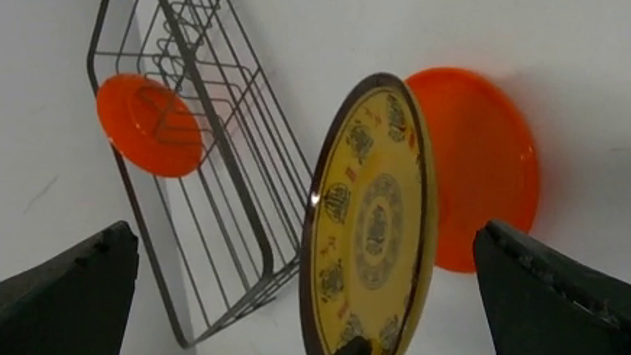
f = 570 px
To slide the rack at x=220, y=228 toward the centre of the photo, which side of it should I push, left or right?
Left.

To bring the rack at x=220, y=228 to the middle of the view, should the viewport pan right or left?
Left.

